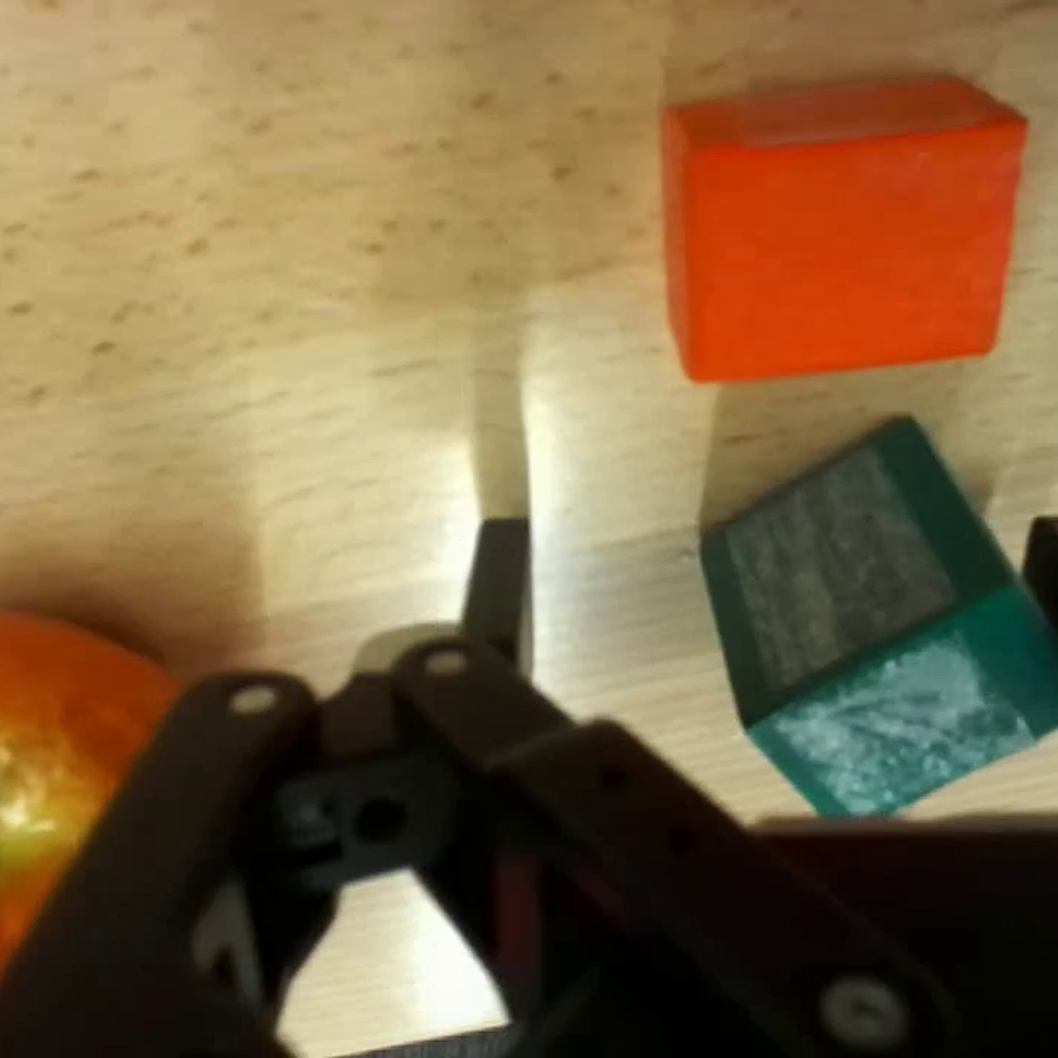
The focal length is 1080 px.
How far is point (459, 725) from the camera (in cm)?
10.6
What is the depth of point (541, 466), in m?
0.155
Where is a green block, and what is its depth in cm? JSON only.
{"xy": [905, 681], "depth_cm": 12.5}
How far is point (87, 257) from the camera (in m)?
0.132
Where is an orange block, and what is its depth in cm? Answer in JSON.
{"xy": [841, 185], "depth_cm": 11.4}
